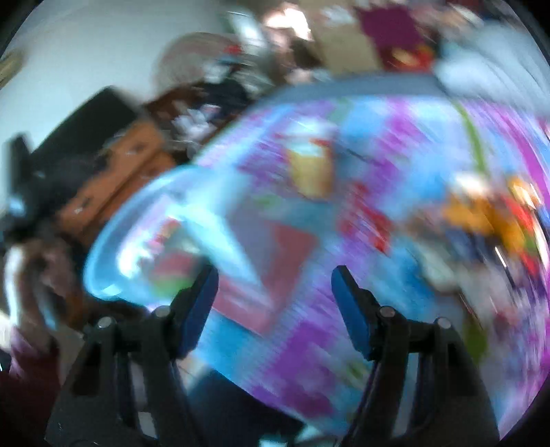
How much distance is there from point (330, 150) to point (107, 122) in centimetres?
153.1

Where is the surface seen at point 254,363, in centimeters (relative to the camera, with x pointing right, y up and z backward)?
(-2.1, -18.9, -22.8)

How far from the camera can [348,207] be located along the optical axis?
35.8 centimetres

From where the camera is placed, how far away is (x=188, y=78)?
161.8 cm

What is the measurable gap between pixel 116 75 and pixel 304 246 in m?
1.957

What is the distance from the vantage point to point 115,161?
899mm

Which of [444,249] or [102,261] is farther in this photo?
[102,261]

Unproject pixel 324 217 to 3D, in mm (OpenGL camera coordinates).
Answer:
(95, 1, -367)

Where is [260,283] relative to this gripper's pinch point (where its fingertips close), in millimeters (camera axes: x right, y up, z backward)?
(-14, -44, -123)

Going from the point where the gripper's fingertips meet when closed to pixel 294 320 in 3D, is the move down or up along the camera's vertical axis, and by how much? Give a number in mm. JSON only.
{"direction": "down", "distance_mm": 97}

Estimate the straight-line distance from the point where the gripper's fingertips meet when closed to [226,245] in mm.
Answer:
88

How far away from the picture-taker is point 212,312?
11.82 inches

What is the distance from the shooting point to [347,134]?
20.98 inches

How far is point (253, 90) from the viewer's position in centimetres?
181.0

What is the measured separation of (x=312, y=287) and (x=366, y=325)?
22.1cm

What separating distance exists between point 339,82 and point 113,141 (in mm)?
1403

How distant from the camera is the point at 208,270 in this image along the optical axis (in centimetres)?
10.8

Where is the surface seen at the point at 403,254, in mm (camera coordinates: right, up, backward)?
(194, -53, -262)

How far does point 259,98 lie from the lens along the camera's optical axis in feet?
6.080

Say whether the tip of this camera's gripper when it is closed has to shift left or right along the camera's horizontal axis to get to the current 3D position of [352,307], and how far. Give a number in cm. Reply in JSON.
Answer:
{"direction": "right", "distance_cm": 3.5}

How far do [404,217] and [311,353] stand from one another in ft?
0.826

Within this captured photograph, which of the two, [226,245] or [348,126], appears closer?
[226,245]

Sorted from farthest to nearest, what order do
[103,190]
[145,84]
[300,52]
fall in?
1. [300,52]
2. [145,84]
3. [103,190]

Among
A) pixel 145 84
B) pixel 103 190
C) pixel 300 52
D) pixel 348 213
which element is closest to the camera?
pixel 348 213

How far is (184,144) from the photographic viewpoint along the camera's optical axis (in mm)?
1367

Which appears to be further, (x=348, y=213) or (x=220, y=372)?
(x=348, y=213)

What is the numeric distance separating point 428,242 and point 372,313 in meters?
0.254
